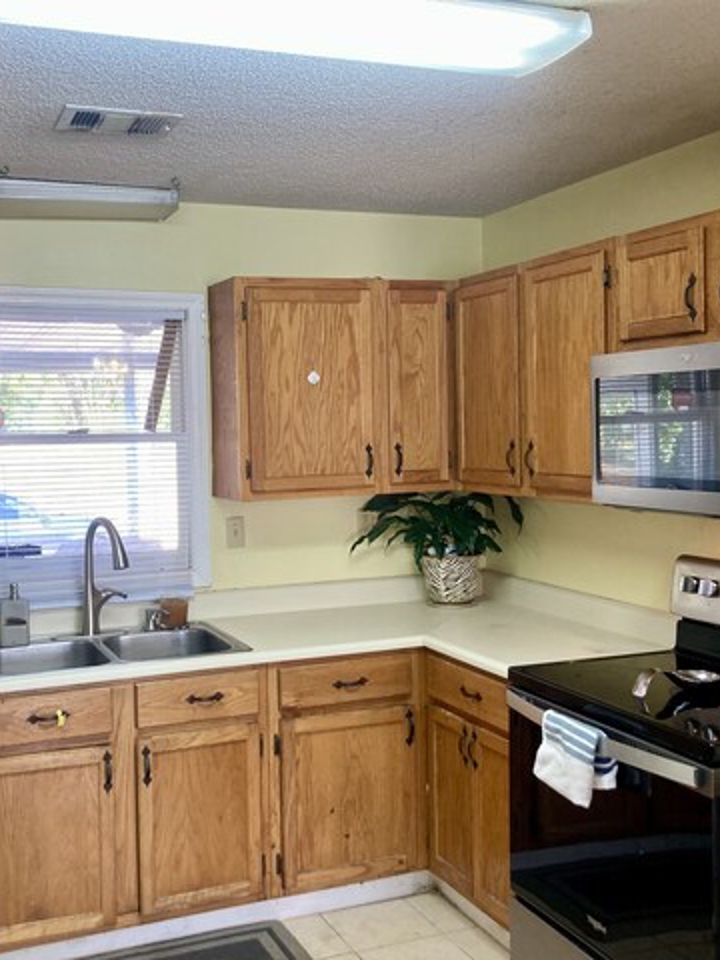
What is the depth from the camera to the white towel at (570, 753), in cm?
243.4
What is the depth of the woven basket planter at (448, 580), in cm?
379.9
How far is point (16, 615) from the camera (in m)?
3.322
